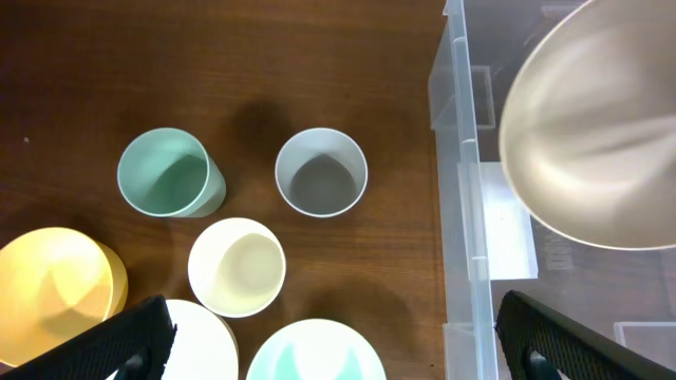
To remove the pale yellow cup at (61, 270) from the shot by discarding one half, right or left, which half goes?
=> Left.
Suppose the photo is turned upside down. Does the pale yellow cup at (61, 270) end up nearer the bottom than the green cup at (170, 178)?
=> No.
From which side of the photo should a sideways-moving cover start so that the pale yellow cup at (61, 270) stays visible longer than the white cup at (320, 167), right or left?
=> Right.
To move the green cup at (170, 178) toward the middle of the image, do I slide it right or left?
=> Right.
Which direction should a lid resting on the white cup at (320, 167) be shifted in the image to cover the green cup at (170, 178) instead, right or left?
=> Left.
